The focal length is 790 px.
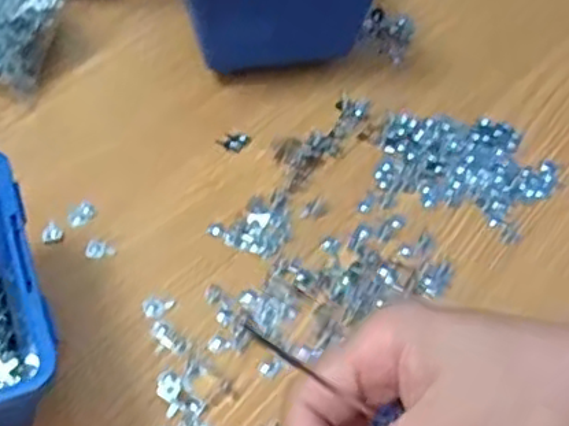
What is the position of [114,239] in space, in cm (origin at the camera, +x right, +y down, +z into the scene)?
(-8.6, 1.3, 39.5)

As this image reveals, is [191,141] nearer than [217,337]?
No

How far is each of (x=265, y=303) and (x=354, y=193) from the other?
8.9cm

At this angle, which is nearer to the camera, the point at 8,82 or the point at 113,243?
the point at 113,243

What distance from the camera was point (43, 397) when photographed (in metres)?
0.33

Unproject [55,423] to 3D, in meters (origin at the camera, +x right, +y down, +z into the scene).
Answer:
(-0.098, 0.090, 0.326)

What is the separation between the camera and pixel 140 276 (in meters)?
0.38

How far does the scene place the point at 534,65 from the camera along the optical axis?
52.0 centimetres

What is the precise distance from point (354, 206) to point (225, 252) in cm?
7.7

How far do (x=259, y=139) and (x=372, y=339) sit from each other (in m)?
0.21

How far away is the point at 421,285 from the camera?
391mm

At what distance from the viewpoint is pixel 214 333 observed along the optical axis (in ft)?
1.19

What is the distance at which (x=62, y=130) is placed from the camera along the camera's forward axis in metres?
0.44

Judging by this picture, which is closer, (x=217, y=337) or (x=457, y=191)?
(x=217, y=337)

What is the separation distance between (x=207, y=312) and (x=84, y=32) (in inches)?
8.68

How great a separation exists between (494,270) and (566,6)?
0.24 m

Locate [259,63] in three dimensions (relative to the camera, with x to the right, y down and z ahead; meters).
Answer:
(-0.015, -0.087, 0.468)

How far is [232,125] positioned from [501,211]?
156 millimetres

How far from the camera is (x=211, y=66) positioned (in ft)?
1.52

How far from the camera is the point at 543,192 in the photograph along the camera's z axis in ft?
1.46

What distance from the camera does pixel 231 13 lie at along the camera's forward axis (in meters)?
0.43
